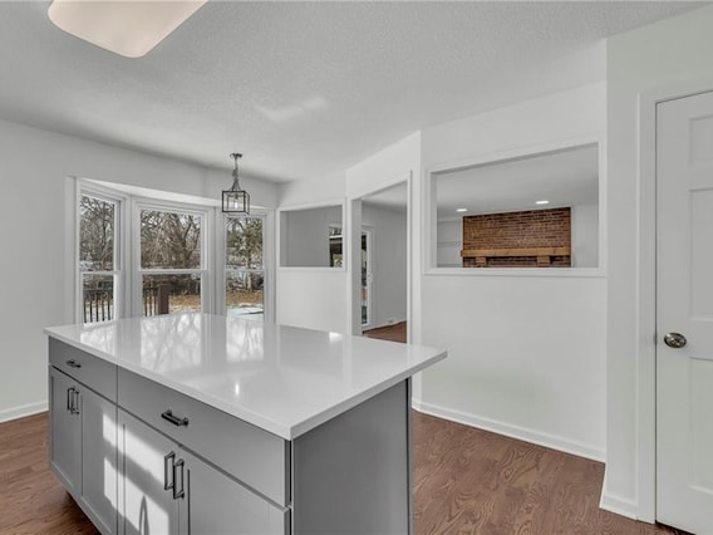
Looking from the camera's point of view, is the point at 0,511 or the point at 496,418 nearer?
the point at 0,511

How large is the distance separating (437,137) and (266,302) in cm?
331

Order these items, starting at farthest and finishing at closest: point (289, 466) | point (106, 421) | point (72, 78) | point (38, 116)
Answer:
point (38, 116)
point (72, 78)
point (106, 421)
point (289, 466)

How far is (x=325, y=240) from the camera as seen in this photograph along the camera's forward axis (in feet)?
20.9

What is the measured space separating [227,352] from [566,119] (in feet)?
8.10

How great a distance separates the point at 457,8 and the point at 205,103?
1.74 meters

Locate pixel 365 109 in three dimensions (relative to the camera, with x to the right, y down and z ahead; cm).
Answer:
(6, -114, 281)

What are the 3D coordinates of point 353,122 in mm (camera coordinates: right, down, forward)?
(-29, -1145, 3057)

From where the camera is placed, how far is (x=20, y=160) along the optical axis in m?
2.97

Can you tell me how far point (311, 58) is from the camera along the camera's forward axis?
2090mm

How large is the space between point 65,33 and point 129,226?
101 inches

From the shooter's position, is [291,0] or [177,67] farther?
[177,67]

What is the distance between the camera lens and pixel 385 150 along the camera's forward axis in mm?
3720

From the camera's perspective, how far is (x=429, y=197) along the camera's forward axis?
317 centimetres

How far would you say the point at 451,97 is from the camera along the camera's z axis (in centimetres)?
260

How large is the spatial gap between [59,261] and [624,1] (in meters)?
4.12

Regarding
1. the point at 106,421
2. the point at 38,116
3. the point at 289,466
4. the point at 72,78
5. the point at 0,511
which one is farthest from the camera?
the point at 38,116

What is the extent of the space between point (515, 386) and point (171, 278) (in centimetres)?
378

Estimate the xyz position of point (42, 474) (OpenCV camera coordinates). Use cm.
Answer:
(-182, 119, 218)

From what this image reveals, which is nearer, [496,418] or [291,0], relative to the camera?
[291,0]

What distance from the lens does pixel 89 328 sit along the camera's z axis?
197 centimetres

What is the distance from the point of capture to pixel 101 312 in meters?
3.75

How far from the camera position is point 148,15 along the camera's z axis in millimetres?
1398
